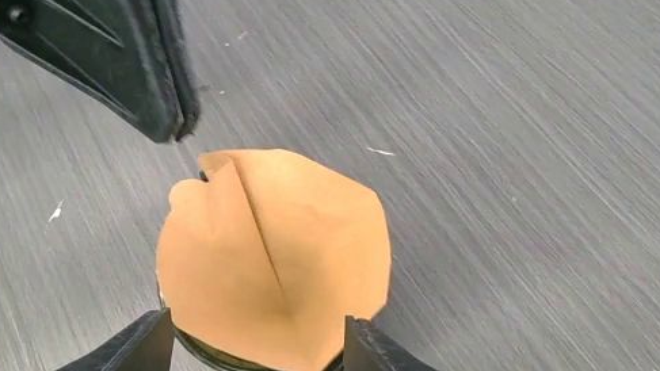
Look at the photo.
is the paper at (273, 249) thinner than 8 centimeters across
no
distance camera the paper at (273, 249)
23.5 centimeters
